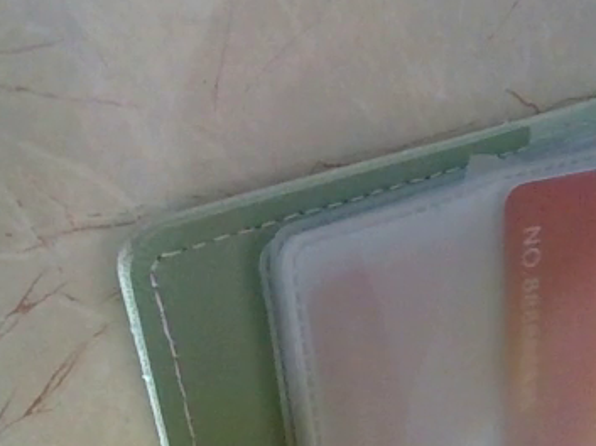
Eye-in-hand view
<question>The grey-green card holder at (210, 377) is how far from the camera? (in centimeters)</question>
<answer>7.9 cm.</answer>
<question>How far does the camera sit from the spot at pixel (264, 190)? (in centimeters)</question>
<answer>8.2 cm.</answer>
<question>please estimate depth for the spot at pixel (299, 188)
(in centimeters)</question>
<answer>8.3 cm.</answer>
